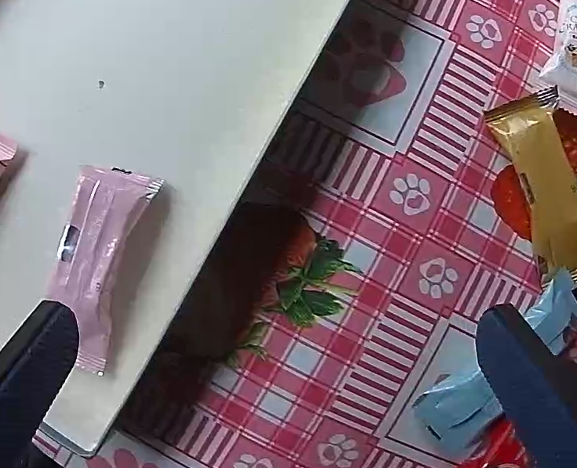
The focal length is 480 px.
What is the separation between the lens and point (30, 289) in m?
0.217

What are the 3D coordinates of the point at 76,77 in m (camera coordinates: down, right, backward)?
(-0.077, -0.107, -0.219)

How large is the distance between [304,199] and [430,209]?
60 millimetres

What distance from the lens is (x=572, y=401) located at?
0.072 metres

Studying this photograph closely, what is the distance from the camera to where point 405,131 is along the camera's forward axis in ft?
0.729

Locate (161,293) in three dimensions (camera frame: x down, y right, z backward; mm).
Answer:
(28, -58, -218)

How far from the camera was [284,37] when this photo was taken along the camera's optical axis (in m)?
0.220

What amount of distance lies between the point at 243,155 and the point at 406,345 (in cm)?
11.7

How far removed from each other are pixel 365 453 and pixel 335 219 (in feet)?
0.379

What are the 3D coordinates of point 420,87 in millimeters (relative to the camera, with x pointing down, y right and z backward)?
(-70, 65, -223)

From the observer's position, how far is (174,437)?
0.219 m

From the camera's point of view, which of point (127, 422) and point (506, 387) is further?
point (127, 422)

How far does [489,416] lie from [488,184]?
11.4 centimetres

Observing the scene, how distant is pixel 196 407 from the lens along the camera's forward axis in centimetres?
22.0

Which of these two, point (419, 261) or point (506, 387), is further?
point (419, 261)

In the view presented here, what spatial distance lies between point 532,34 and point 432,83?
0.231ft

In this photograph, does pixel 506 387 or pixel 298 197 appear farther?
pixel 298 197

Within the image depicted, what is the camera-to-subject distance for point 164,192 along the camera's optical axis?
0.219 m

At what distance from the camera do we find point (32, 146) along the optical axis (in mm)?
218

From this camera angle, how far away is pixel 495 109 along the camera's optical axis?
0.219 metres

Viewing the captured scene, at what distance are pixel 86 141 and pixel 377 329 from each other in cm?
16.4
